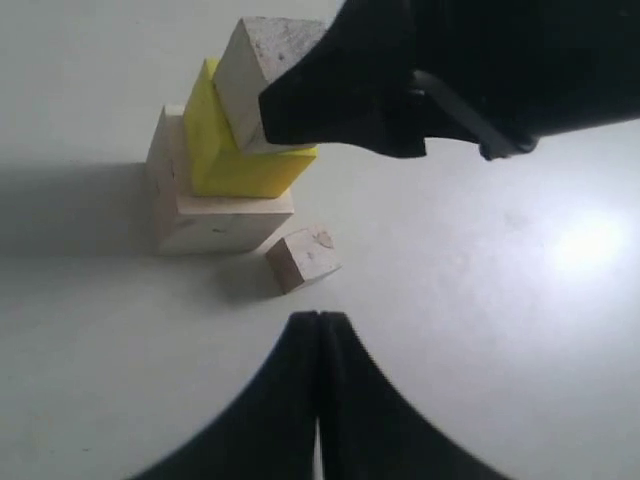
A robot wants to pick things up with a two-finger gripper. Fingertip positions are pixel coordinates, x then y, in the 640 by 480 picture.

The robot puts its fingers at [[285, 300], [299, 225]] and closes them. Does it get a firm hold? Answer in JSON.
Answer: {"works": true}

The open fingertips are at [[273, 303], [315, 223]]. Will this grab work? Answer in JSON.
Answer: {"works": true}

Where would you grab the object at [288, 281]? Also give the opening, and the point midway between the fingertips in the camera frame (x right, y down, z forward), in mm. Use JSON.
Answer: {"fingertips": [[297, 313], [303, 218]], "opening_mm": 85, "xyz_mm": [-15, 38, 409]}

